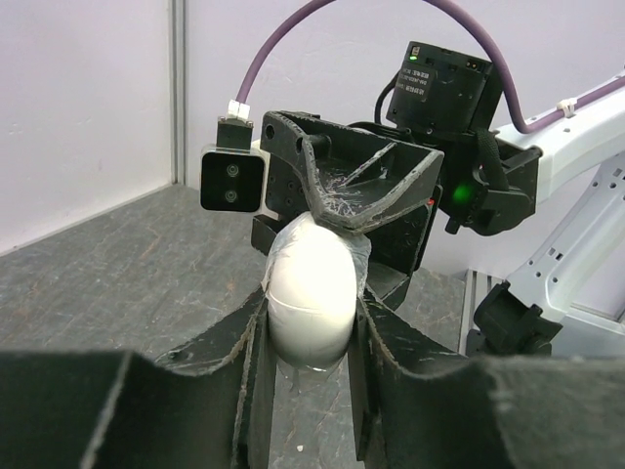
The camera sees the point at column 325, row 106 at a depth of 0.77m.
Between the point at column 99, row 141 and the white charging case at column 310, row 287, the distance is 0.79m.
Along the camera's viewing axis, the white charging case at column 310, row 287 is 0.10m out.
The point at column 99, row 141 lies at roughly 0.74m from the camera.
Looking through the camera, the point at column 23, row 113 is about 0.60m away.
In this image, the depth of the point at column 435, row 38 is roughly 0.65m.
